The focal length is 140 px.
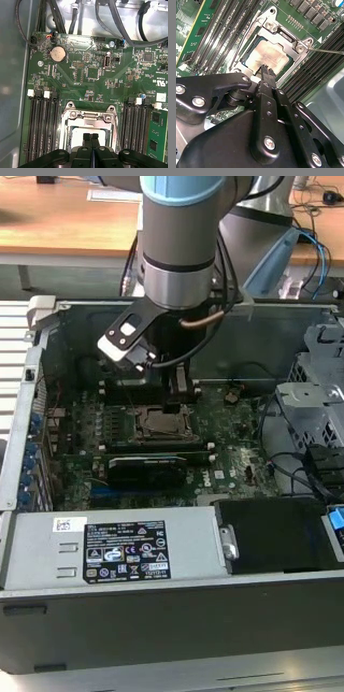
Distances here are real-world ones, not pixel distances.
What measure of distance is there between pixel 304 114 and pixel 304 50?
0.086 m

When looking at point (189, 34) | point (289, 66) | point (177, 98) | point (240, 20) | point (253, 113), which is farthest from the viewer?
point (289, 66)

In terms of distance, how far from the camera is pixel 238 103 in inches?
4.48

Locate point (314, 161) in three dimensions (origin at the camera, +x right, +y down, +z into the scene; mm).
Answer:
(25, 36, 65)

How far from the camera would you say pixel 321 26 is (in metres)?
0.152

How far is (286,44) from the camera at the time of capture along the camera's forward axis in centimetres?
16.1

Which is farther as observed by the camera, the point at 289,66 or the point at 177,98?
the point at 289,66

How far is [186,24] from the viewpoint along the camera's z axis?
151 mm

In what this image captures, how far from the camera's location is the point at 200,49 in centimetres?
16.4

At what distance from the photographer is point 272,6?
144mm

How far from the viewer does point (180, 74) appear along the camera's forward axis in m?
0.185

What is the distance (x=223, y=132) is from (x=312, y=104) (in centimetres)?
16.8

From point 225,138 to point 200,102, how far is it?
0.023m

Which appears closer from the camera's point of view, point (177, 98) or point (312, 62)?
point (177, 98)

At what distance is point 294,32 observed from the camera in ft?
0.525

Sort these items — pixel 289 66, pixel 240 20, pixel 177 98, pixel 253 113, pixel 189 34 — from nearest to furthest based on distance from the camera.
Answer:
pixel 177 98 < pixel 253 113 < pixel 189 34 < pixel 240 20 < pixel 289 66

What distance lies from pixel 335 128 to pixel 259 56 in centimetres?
11.9

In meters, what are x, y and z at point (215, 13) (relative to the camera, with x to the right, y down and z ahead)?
(-0.047, -0.074, 0.143)

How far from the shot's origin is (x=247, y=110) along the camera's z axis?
86mm

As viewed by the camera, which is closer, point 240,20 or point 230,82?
point 230,82

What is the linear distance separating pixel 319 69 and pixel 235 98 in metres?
0.127

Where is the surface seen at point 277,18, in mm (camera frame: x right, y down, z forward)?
(19, -72, 151)

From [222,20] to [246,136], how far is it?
0.129 metres
